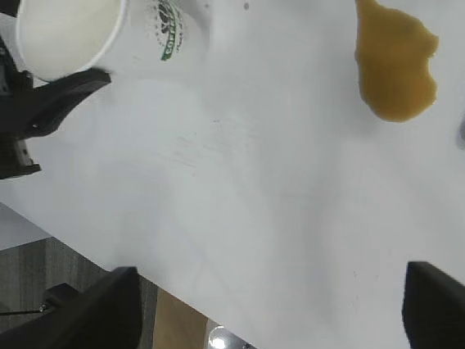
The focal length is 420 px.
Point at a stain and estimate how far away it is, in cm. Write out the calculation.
Location: (395, 45)
Edge pixels: (357, 60), (428, 61)
Span in the image = sqrt((428 - 357)^2 + (61 - 60)^2) = 71 px
Real span: about 5.3 cm
Depth = focal length * real span / span in the image = 420 * 5.3 / 71 = 31.4 cm
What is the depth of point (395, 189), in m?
0.33
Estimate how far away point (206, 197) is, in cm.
42.3
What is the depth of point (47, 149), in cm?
53.8
